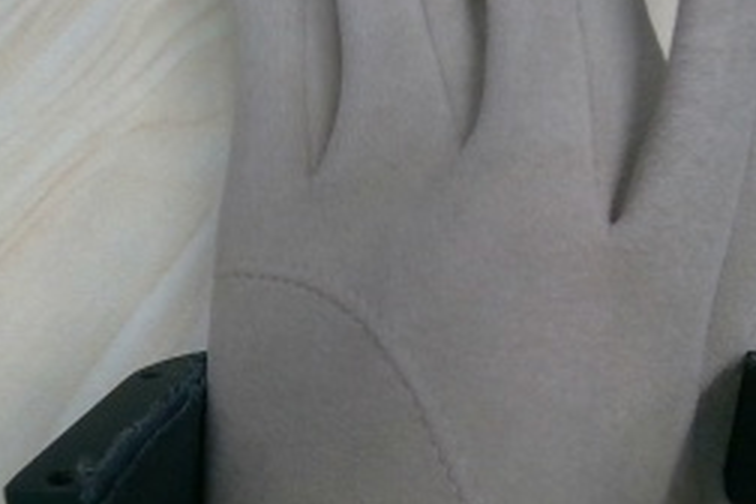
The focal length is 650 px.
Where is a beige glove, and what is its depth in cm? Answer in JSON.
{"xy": [505, 211], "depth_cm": 10.1}
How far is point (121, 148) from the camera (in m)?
0.128
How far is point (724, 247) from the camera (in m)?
0.100
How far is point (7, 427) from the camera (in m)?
0.110
